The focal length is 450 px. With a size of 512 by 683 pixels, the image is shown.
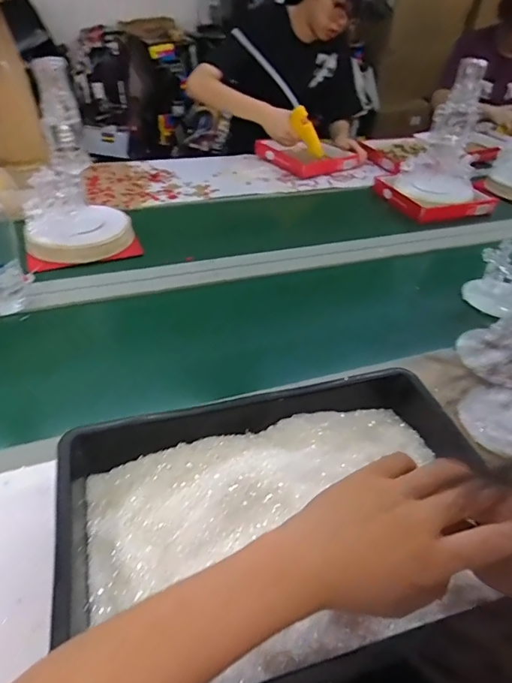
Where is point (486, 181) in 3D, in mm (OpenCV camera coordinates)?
(622, -432, 1210)

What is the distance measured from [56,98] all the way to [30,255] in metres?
0.30

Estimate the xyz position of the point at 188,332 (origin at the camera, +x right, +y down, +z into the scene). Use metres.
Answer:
(-0.148, -0.021, 0.986)

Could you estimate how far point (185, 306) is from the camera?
0.94m

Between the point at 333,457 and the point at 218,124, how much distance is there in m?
2.46

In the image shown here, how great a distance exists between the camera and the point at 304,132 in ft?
4.37

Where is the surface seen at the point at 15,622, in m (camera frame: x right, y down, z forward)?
(-0.212, 0.248, 0.396)

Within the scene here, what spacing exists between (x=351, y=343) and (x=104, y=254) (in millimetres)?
550

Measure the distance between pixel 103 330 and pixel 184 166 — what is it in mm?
657

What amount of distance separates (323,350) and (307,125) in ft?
2.36

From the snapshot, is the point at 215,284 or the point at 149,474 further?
the point at 215,284

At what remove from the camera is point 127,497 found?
461mm

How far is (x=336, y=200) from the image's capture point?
3.732 feet

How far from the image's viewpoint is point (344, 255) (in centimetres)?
99.0

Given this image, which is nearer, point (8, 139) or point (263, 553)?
point (263, 553)

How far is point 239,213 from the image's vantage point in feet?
3.73

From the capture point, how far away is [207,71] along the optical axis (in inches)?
56.06

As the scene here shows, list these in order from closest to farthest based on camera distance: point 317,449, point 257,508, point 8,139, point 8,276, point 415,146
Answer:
1. point 257,508
2. point 317,449
3. point 8,276
4. point 8,139
5. point 415,146

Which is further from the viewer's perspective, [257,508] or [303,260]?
[303,260]

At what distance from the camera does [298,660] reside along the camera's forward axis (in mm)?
367

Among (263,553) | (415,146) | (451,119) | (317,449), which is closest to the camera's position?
(263,553)

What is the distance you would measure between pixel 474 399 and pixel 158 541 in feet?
1.81

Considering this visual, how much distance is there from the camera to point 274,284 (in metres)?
0.91
